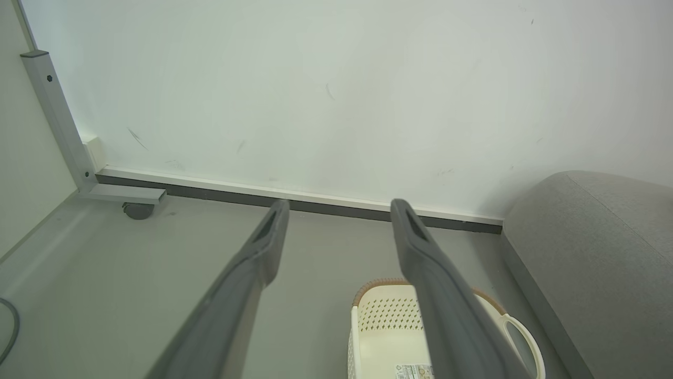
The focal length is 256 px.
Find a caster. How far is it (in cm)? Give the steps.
Location: (138, 211)
Endpoints: (123, 211), (152, 212)
Size in the image = √((152 - 123)² + (212 - 211)²) = 29 px
Physical size ≈ 6.7 cm
Distance = focal length × physical size / size in the image = 256 × 6.7 / 29 = 59.1 cm
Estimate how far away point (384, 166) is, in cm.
70.7
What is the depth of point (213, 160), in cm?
66.8
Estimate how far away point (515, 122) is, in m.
0.65
